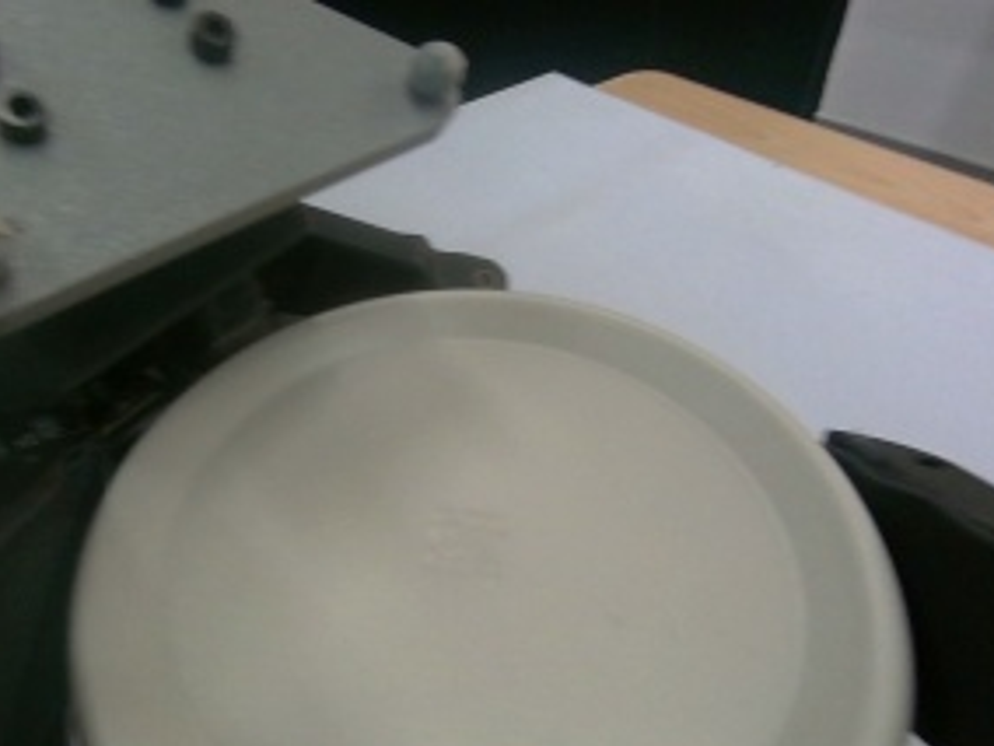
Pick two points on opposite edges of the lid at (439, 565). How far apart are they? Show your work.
Real size ~ 7.4 cm
Edges: (85, 565), (883, 565)
Size in the image = 883 - 85 = 798 px
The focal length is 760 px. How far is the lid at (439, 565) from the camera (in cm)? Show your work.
Distance from the camera = focal length * real size / size in the image = 760 * 7.4 / 798 = 7.0 cm
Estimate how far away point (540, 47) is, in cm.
102.3
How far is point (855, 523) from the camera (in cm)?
7.3
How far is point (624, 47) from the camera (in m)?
1.130
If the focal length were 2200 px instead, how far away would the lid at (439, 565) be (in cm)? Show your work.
Distance from the camera = focal length * real size / size in the image = 2200 * 7.4 / 798 = 20.4 cm
